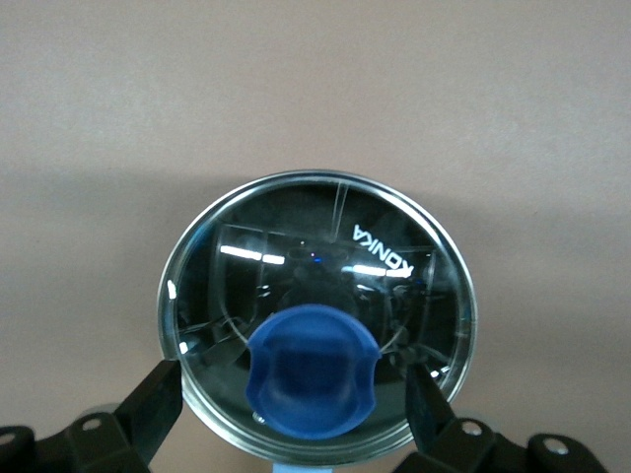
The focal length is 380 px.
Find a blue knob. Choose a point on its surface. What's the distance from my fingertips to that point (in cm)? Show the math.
Where the fingertips would meet: pixel (294, 385), depth ≈ 16.4 cm
Blue knob: pixel (311, 380), depth ≈ 16.1 cm
Ahead = object depth - fingertip depth = 16.1 - 16.4 = -0.3 cm
Right of the fingertips ≈ 0.7 cm
Down from the fingertips ≈ -0.3 cm
Distance = sqrt(ahead^2 + right^2 + down^2) = sqrt((-0.3)^2 + 0.7^2 + (-0.3)^2) = 0.8 cm
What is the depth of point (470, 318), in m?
0.202
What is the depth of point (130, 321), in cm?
29.8
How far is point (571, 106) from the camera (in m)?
0.257
